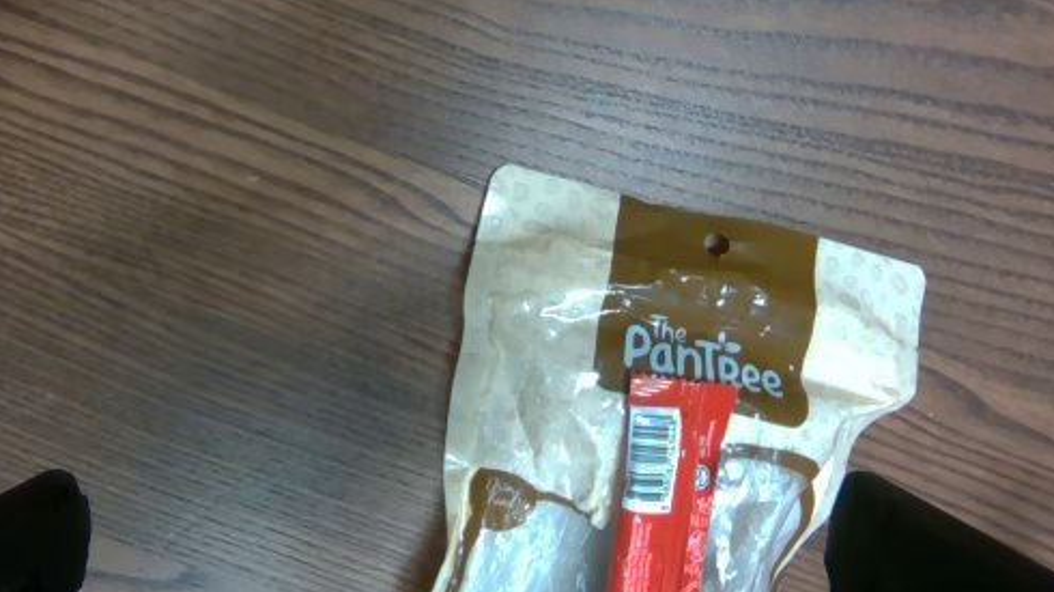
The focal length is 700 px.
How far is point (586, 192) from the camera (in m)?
0.232
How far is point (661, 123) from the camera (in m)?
0.232
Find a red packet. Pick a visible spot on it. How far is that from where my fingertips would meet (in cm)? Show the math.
Where the fingertips would meet: pixel (440, 511), depth ≈ 9.5 cm
Red packet: pixel (676, 410), depth ≈ 21.3 cm
Forward = object depth − fingertip depth = 21.3 − 9.5 = 11.8 cm
Right of the fingertips ≈ 7.1 cm
Down from the fingertips ≈ 1.1 cm
Distance = √(forward² + right² + down²) = √(11.8² + 7.1² + 1.1²) = 13.8 cm
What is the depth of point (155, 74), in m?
0.226
